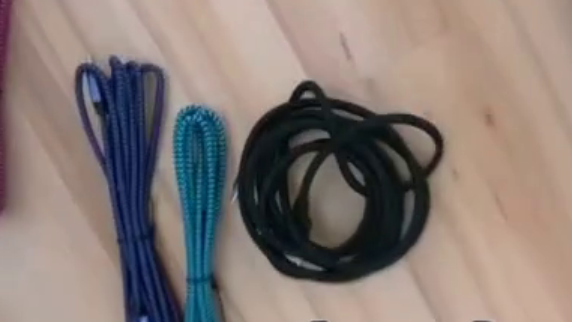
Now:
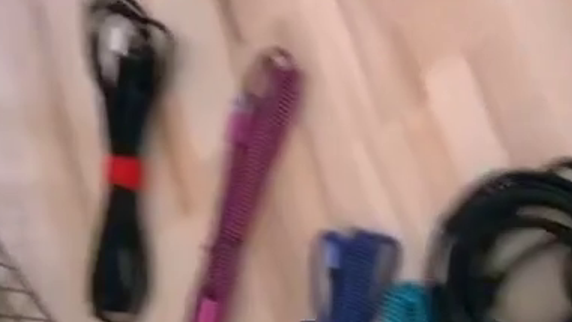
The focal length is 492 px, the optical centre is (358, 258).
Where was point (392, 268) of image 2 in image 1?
[162, 97]
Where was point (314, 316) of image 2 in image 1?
[96, 157]
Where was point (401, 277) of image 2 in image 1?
[172, 104]
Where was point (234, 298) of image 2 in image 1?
[7, 151]
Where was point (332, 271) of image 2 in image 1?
[100, 106]
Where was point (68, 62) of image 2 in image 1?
out of view
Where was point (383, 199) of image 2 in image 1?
[139, 25]
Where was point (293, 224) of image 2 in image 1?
[52, 63]
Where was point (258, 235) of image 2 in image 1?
[17, 83]
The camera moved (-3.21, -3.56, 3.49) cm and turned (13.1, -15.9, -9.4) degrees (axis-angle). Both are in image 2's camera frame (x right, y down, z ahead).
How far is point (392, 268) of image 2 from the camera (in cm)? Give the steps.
In image 1: (162, 97)
Lens distortion: small
Corrected for the turn = (162, 97) rotated by (-13.1, 15.9, 9.4) degrees = (330, 205)
Disparity in y = 205 - 268 = -63 px
Pixels from centre = 205 - 258 = -53 px
Depth = (focal length * move down - pixels from centre * move ahead) / disparity = (492 * (-3.56) - (-53) * 3.49) / (-63) = (-1751.52 - (-184.97)) / (-63) = -1566.55 / (-63) = 24.9 cm
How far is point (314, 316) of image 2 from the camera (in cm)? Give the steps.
In image 1: (96, 157)
Lens distortion: small
Corrected for the turn = (96, 157) rotated by (-13.1, 15.9, 9.4) degrees = (265, 249)
Disparity in y = 249 - 316 = -67 px
Pixels from centre = 249 - 258 = -9 px
Depth = (focal length * move down - pixels from centre * move ahead) / disparity = (492 * (-3.56) - (-9) * 3.49) / (-67) = (-1751.52 - (-31.41)) / (-67) = -1720.11 / (-67) = 25.7 cm
